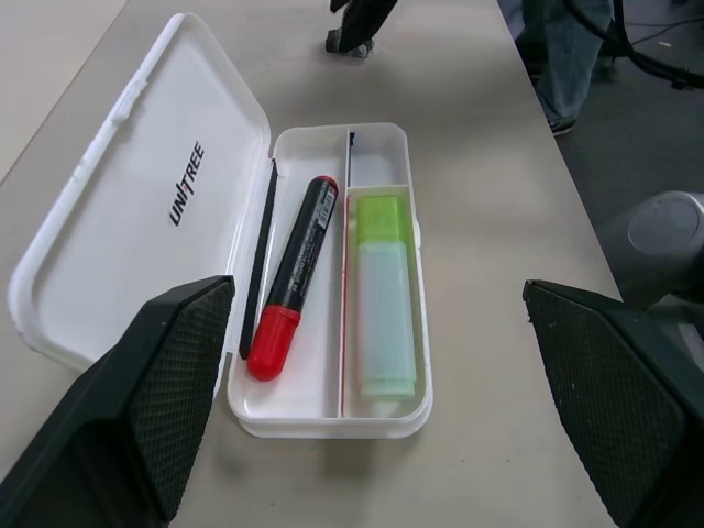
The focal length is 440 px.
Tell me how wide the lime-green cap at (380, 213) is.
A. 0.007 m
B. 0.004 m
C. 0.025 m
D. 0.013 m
C
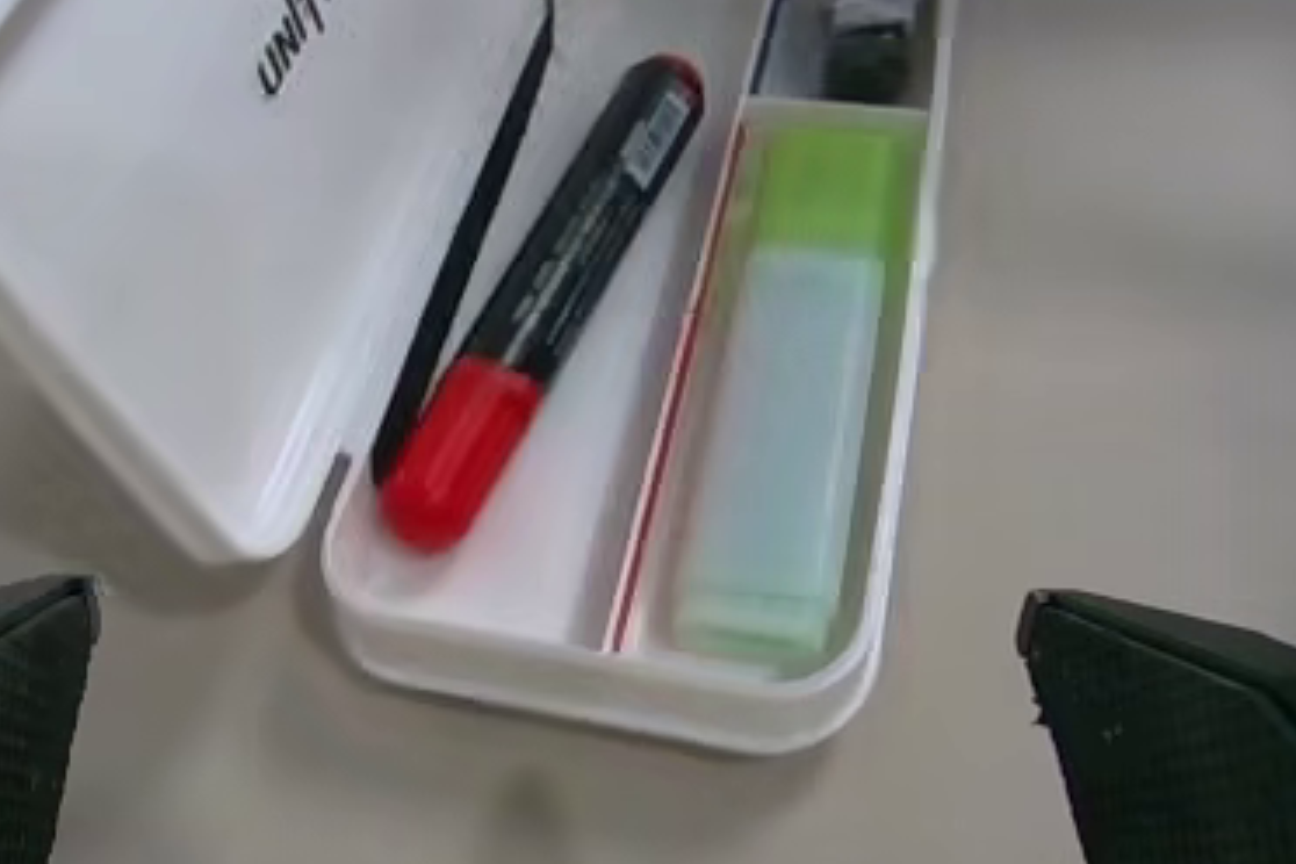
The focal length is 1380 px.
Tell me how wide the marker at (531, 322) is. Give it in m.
0.017 m
